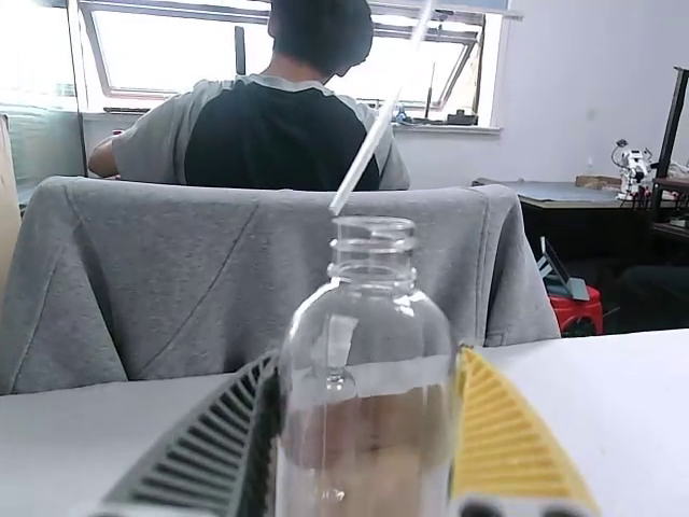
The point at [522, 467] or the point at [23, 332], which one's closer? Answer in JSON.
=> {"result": "point at [522, 467]"}
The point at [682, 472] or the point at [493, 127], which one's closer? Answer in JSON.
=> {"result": "point at [682, 472]"}
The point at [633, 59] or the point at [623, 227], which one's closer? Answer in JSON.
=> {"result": "point at [623, 227]"}
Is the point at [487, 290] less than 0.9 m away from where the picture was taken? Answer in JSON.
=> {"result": true}
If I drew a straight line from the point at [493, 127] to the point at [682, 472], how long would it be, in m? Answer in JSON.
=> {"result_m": 2.443}
